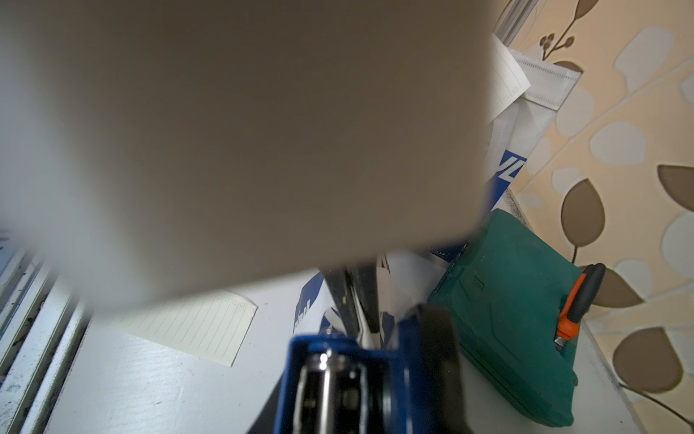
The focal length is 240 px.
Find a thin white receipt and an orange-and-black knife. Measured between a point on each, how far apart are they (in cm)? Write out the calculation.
Thin white receipt: pixel (201, 324), depth: about 29.0 cm
Orange-and-black knife: pixel (586, 286), depth: about 32.4 cm
Difference in the image plane: about 49.5 cm
Depth difference = 32.4 - 29.0 = 3.4 cm
Distance = sqrt(difference in the image plane^2 + depth difference^2) = sqrt(49.5^2 + 3.4^2) = 49.6 cm
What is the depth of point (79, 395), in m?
0.239
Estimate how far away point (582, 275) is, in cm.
34.4
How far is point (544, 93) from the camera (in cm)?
24.4
